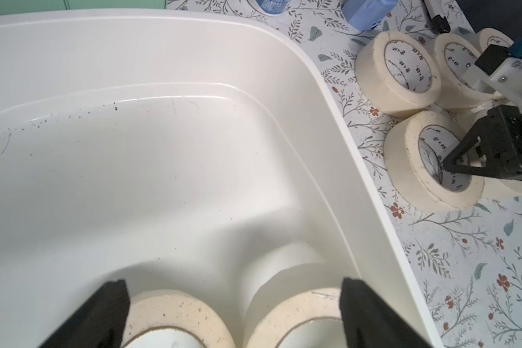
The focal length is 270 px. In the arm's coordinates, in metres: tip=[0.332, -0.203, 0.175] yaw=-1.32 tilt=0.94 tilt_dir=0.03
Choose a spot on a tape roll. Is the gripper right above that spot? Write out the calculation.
Tape roll: pixel (396, 82)
Going straight down, the gripper lands at: (177, 282)
Offset right in the picture ~ 0.264 m
Offset up in the picture ~ 0.219 m
Picture right, in the arm's axes = (cos(yaw), sin(yaw)) = (cos(-1.32), sin(-1.32)) = (0.248, -0.969)
Picture up, in the arm's axes = (-sin(yaw), cos(yaw)) = (0.969, 0.248)
Move = offset right * picture right + offset up * picture up = 0.264 * (0.248, -0.969) + 0.219 * (0.969, 0.248) = (0.278, -0.202) m
Target = tip + move = (0.332, -0.203) + (0.278, -0.202) = (0.610, -0.405) m
Length of the move = sqrt(0.278**2 + (-0.202)**2) = 0.344 m
Lined up (within 0.02 m)? 0.344 >= 0.02, so no
